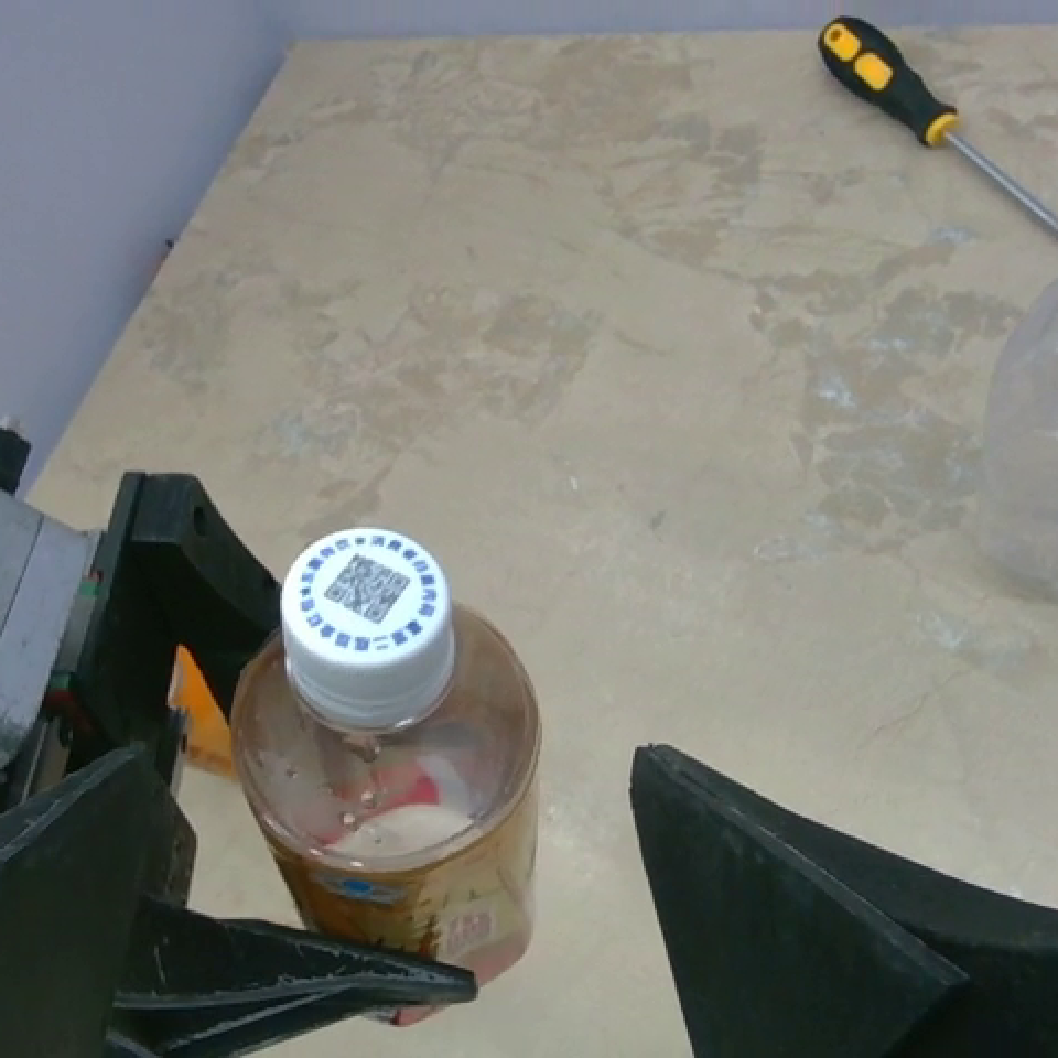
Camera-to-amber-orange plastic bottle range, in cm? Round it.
17
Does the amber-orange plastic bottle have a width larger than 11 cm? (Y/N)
N
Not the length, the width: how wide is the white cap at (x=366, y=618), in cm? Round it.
3
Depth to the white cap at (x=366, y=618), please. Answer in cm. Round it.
16
